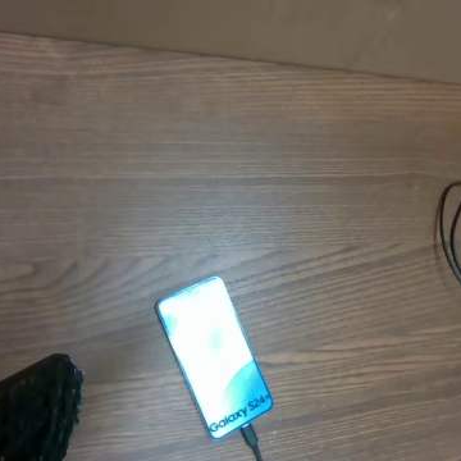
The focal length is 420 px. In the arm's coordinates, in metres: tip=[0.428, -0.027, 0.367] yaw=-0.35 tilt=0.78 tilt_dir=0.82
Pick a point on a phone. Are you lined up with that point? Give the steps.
Phone: at (197, 313)
Where the gripper would land, going straight down: (149, 344)
Error right in the image ~ 0.047 m
Error up in the image ~ 0.033 m
Image right, in the arm's axes = (cos(yaw), sin(yaw)) = (cos(-0.35), sin(-0.35)) = (0.939, -0.343)
Image up, in the arm's axes = (-sin(yaw), cos(yaw)) = (0.343, 0.939)
Move = error right * image right + error up * image up = 0.047 * (0.939, -0.343) + 0.033 * (0.343, 0.939) = (0.055, 0.015) m
New position = tip + move = (0.428, -0.027) + (0.055, 0.015) = (0.483, -0.012) m
Distance to move = sqrt(0.055**2 + 0.015**2) = 0.057 m
Lined up (within 0.02 m)? 0.057 >= 0.02, so no
